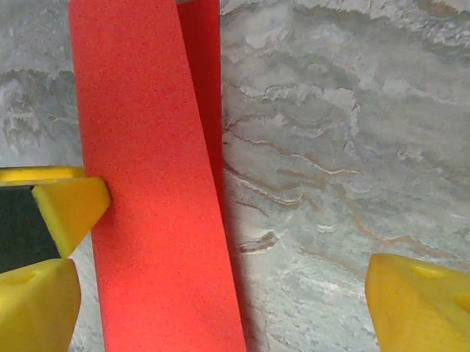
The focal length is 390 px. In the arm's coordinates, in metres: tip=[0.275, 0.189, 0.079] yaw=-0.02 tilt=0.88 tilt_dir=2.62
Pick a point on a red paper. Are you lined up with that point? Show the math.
Red paper: pixel (170, 313)
Spot straight below the gripper: (352, 219)
Error right in the image ≈ -0.085 m
Error up in the image ≈ -0.060 m
Image right, in the arm's axes = (cos(yaw), sin(yaw)) = (cos(-0.02), sin(-0.02)) = (1.000, -0.020)
Image up, in the arm's axes = (-sin(yaw), cos(yaw)) = (0.020, 1.000)
Move = error right * image right + error up * image up = -0.085 * (1.000, -0.020) + (-0.060) * (0.020, 1.000) = (-0.086, -0.058) m
Target = tip + move = (0.275, 0.189) + (-0.086, -0.058) = (0.189, 0.131) m
Length of the move = sqrt((-0.086)^2 + (-0.058)^2) = 0.104 m
Lined up (within 0.02 m)? 0.104 >= 0.02, so no
